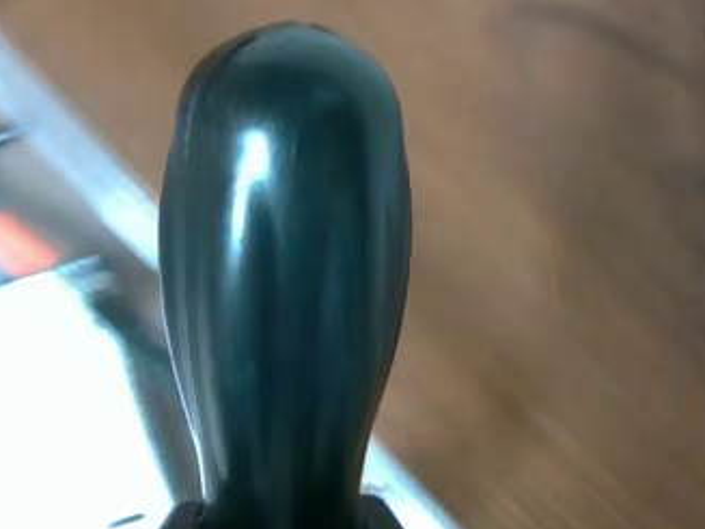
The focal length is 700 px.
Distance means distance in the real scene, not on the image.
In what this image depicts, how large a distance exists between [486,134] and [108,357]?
0.197m

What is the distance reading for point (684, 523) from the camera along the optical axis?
34.5 centimetres

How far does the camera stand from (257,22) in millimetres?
323

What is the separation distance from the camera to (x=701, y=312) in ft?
1.139

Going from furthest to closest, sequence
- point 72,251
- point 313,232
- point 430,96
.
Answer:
point 430,96, point 72,251, point 313,232

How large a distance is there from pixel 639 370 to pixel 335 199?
314 millimetres

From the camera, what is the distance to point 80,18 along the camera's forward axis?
0.313 metres

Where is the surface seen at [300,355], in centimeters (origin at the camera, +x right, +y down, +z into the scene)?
(-0.5, 0.9, 6.8)

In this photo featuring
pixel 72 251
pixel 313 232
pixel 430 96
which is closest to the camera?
pixel 313 232

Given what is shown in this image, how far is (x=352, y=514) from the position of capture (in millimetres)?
79

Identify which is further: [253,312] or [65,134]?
[65,134]

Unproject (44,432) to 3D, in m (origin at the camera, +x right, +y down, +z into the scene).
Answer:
(-0.129, 0.070, 0.277)

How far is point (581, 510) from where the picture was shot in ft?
1.111

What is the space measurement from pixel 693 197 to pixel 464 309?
0.119 meters

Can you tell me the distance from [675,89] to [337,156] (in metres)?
0.327

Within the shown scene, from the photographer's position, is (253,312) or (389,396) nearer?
(253,312)

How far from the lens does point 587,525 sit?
0.339m

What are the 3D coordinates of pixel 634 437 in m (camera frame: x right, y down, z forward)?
(0.131, 0.081, 0.342)

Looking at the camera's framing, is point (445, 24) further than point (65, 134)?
Yes

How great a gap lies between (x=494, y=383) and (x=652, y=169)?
0.123 meters

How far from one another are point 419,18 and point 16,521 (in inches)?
11.75

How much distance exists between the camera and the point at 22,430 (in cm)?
27.6

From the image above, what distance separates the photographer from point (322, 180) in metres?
0.064
